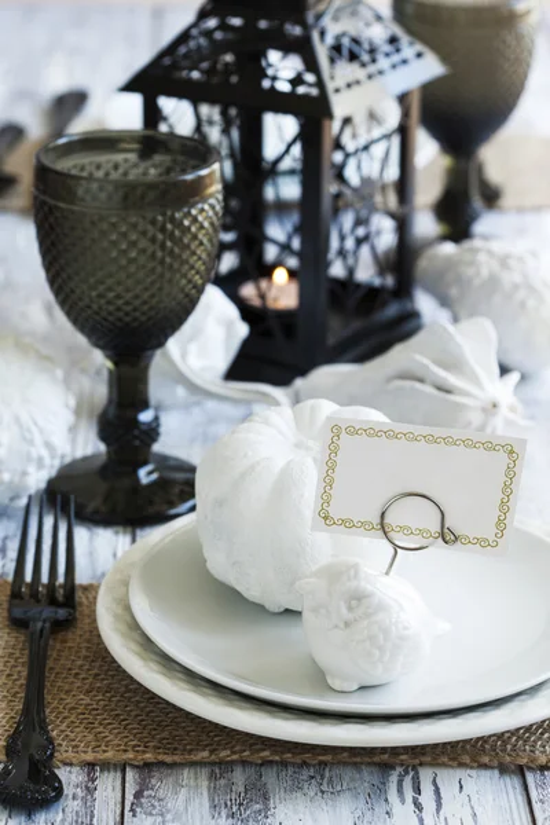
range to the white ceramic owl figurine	82.7 cm
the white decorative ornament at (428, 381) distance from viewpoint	110.8 cm
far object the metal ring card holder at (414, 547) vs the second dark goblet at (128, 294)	the second dark goblet
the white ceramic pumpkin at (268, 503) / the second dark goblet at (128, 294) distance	17.9 cm
